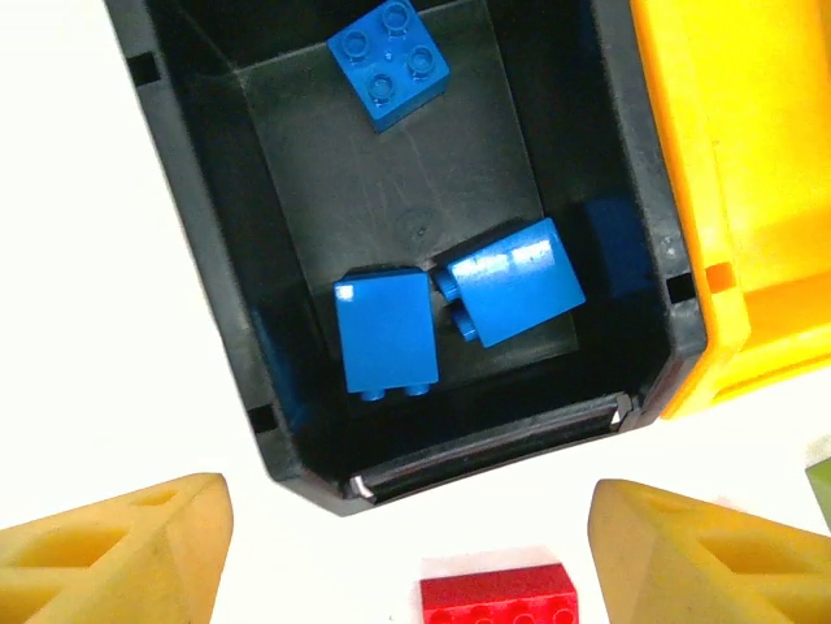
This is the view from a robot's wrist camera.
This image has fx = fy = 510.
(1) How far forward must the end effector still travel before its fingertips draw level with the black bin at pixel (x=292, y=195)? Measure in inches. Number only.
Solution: 5.1
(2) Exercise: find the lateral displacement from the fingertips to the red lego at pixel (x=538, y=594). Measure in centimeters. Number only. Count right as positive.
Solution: +5.2
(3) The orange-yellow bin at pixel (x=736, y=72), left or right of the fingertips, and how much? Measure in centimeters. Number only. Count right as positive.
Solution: +12.6
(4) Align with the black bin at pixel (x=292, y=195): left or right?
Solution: left
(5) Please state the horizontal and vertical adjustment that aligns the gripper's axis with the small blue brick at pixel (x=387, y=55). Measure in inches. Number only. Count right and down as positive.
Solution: -0.3, -3.0
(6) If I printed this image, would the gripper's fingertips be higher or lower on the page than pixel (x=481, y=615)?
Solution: higher
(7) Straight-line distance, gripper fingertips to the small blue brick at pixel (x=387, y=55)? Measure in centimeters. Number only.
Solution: 14.8
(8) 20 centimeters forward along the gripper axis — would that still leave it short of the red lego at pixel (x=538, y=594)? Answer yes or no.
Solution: no
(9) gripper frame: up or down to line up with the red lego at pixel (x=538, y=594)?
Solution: down
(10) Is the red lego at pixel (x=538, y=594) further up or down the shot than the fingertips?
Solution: down
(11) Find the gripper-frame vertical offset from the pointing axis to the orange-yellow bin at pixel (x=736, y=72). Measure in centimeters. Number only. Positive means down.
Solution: -7.1
